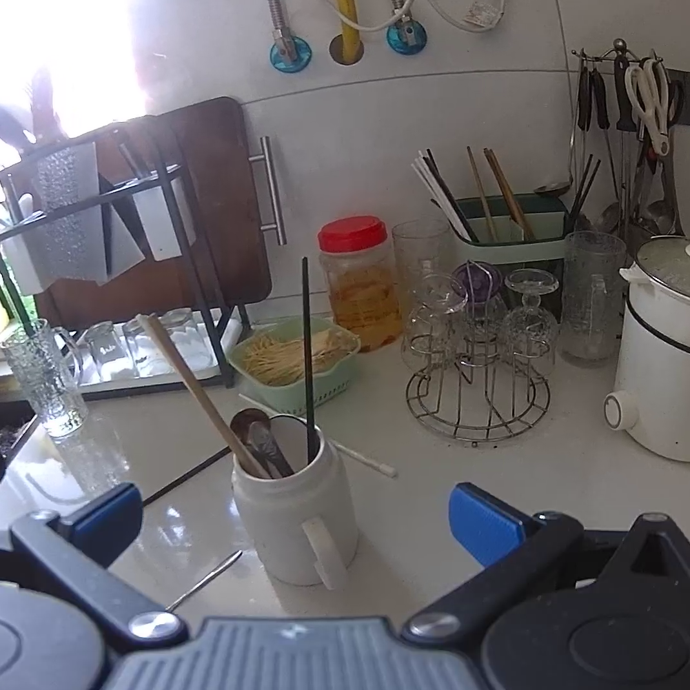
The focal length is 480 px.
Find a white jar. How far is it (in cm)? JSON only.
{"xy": [301, 522], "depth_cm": 33.5}
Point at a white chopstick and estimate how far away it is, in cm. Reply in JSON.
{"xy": [386, 470], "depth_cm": 46.8}
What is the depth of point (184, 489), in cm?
50.8
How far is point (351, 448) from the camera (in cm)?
50.6
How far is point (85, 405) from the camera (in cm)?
70.1
